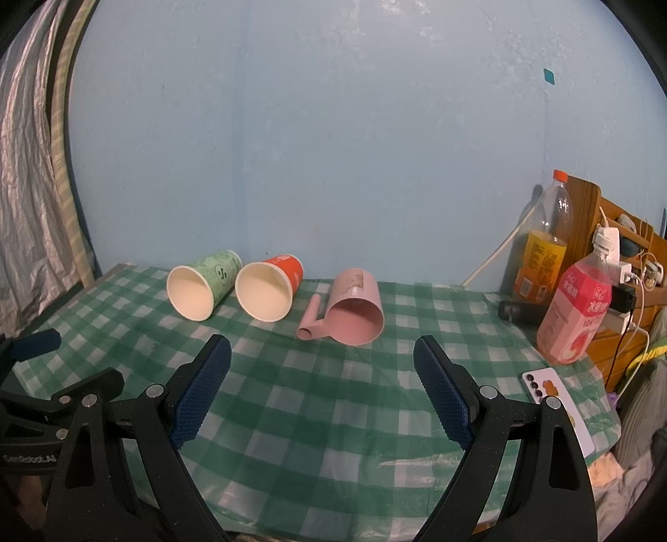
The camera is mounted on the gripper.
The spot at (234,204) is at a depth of 42 centimetres.
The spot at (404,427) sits 21 centimetres from the camera.
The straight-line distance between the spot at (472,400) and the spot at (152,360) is 34 centimetres.
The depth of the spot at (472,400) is 7 centimetres.
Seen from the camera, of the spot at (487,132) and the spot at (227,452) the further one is the spot at (487,132).
